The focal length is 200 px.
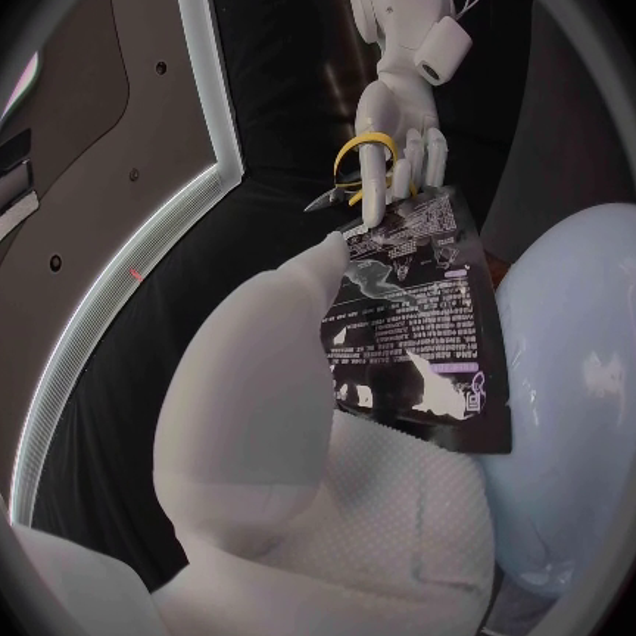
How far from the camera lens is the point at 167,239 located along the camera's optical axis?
3.351 ft

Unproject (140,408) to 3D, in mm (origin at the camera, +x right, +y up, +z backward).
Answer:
(-736, -308, -603)

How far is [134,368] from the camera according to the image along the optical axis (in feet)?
2.248

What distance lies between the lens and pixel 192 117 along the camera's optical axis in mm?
843

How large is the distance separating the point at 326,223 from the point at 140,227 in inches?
43.24

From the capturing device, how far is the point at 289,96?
2.825 feet

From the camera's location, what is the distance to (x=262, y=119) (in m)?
1.010

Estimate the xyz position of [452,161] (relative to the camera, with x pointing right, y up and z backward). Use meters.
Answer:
(0.690, 0.631, -0.764)

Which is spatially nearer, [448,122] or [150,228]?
[448,122]

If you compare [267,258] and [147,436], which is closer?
[147,436]

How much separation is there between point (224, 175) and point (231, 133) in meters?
0.258

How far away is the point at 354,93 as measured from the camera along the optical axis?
0.757m

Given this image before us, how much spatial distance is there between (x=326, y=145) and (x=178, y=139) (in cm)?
90.7

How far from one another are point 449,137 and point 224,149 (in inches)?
54.43

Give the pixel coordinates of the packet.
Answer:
[421,321]

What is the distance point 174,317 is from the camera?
0.809 m

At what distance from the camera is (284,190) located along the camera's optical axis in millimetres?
1237

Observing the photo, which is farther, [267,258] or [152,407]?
[267,258]
